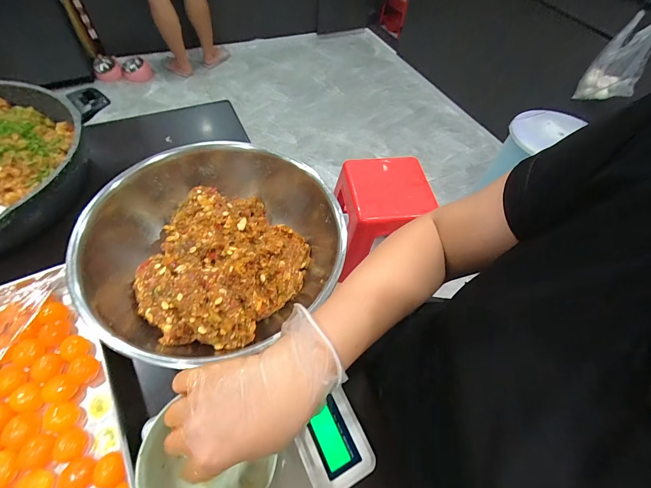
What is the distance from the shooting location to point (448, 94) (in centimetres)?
239.2

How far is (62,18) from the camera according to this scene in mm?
1982

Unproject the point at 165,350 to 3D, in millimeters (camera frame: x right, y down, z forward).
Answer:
(-178, 118, 357)

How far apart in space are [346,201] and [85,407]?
86.4 cm

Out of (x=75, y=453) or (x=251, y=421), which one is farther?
(x=75, y=453)

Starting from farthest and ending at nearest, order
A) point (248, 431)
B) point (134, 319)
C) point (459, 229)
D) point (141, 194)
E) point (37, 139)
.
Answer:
point (37, 139), point (141, 194), point (134, 319), point (459, 229), point (248, 431)

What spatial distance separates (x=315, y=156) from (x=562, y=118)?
114.7 cm

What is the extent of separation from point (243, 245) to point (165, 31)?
257.4cm

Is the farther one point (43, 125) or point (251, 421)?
point (43, 125)

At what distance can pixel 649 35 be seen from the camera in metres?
1.191

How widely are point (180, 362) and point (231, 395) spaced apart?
0.092m

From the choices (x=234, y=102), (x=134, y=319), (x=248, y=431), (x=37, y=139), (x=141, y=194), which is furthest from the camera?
(x=234, y=102)

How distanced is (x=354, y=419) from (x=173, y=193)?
15.93 inches

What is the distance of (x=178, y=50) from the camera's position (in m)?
2.354

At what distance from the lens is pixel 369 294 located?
290mm

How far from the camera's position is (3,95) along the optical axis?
55.1 cm

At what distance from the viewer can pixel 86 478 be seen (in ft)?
1.059

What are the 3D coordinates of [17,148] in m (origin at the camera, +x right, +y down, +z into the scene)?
(-0.472, -0.146, 0.492)

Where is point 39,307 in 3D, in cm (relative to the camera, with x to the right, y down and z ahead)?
(-36.1, 8.0, 40.6)

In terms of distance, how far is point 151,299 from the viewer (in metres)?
0.375

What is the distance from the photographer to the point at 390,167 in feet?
3.608

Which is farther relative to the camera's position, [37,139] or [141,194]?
[37,139]

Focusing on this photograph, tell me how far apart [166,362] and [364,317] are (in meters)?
0.191
